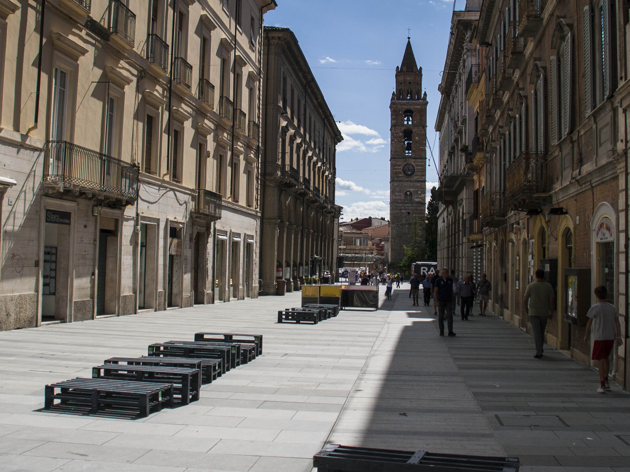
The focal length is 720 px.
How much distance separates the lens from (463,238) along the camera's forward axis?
137 ft

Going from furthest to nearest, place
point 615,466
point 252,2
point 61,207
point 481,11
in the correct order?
1. point 252,2
2. point 481,11
3. point 61,207
4. point 615,466

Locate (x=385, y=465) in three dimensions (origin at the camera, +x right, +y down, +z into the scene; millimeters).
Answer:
(431, 1406, 4478)

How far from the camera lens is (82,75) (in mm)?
19785

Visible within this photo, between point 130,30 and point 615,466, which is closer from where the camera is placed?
point 615,466

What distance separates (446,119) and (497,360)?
162ft

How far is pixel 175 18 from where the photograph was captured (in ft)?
87.2

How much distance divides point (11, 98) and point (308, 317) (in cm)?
1046

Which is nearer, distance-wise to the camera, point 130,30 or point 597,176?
point 597,176

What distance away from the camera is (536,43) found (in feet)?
59.9

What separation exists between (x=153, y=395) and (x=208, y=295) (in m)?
24.0

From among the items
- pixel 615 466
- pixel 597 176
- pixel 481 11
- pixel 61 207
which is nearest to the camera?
pixel 615 466

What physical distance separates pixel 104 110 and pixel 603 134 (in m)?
14.7

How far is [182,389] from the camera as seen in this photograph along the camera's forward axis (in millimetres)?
8460

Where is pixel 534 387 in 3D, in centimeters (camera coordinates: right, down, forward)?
(314, 217, 1043)

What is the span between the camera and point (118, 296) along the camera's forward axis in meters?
22.1

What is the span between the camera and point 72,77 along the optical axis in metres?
19.4

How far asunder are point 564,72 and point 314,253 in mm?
50476

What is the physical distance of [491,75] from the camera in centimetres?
2887

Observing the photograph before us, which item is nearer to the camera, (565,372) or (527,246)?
(565,372)

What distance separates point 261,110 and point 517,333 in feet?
87.7

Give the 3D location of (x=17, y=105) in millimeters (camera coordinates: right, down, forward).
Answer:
(-6971, -3066, 16703)

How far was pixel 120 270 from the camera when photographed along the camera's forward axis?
2222cm
